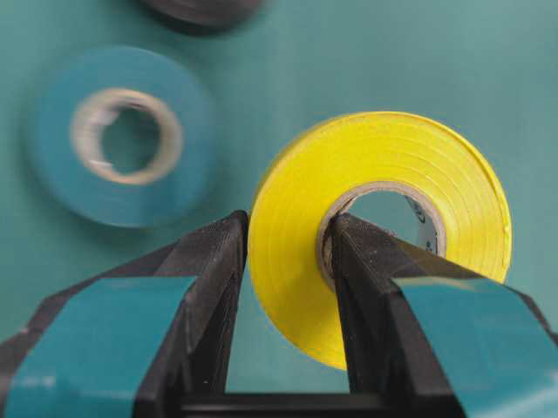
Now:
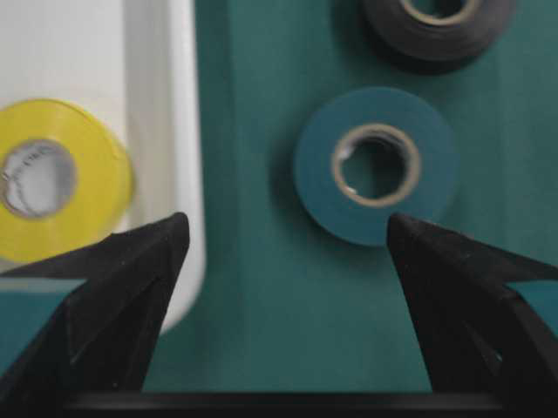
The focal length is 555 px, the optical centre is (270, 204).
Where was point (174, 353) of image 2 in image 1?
out of view
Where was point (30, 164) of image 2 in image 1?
out of view
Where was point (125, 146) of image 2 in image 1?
out of view
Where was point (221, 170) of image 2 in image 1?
out of view
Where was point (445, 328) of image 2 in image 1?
on the gripper
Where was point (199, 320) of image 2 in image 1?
out of view
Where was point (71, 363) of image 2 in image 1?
on the gripper
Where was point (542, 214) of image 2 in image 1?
hidden
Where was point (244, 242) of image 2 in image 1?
out of view
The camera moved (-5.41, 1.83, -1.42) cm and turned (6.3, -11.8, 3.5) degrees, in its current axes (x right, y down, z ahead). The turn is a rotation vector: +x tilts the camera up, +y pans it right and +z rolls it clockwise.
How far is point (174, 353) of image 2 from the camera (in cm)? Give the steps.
Same point in image 1: out of view, so can't triangulate
Depth by eye ~ 25.2 cm
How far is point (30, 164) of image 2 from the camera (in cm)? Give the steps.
Same point in image 1: out of view, so can't triangulate
Depth by eye ~ 26.4 cm
